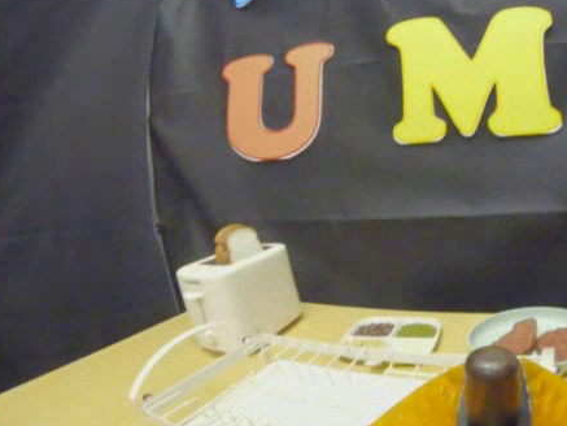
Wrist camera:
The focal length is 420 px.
depth at the toaster at (241, 294): 67.7 cm
depth at the white dish rack at (265, 401): 48.8 cm
depth at the point at (398, 285): 86.3 cm
depth at the point at (296, 103): 94.9 cm
depth at the point at (243, 117): 102.8 cm
depth at the point at (193, 191): 110.8 cm
